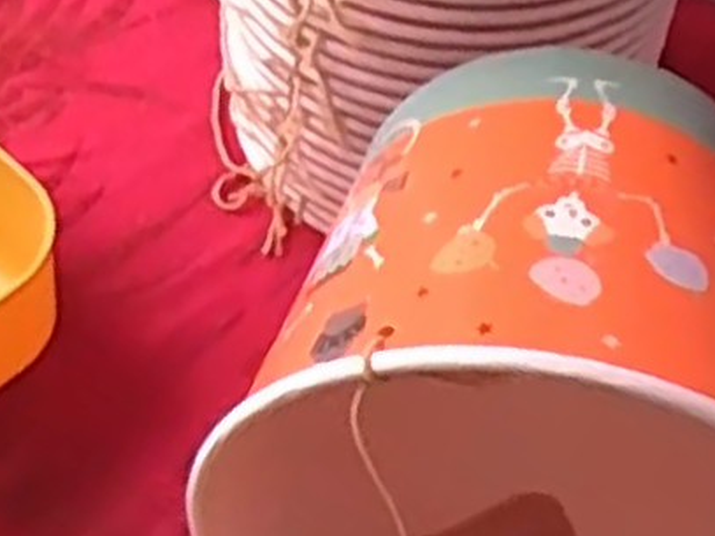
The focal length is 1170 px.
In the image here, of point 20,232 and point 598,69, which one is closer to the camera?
point 598,69

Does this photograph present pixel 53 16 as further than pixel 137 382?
Yes

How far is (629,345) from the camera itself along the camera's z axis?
244 mm

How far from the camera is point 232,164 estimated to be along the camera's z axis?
0.48 meters

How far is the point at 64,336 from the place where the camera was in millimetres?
425

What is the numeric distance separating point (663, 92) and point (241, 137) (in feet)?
0.65

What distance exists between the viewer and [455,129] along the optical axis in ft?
1.05

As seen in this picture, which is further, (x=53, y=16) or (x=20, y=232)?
(x=53, y=16)

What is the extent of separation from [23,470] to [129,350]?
5.7 centimetres

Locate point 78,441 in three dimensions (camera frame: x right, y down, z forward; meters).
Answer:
(-0.097, 0.061, 0.403)

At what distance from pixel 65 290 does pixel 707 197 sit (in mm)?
244

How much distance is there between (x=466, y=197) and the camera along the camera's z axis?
29.0 centimetres

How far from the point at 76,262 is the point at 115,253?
0.049 ft

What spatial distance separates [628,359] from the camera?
9.53 inches

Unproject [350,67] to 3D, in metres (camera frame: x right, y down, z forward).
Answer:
(-0.002, -0.065, 0.389)

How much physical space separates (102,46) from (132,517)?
23.3cm

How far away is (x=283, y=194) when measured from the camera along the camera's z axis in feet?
1.44

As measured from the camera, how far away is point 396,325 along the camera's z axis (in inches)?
10.06

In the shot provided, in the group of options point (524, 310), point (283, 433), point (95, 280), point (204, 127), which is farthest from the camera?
point (204, 127)

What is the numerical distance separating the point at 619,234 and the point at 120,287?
0.23m

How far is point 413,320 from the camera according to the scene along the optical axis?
0.840ft

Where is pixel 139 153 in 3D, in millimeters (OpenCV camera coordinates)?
(-89, -46, 486)

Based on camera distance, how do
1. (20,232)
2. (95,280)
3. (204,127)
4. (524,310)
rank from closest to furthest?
1. (524,310)
2. (20,232)
3. (95,280)
4. (204,127)
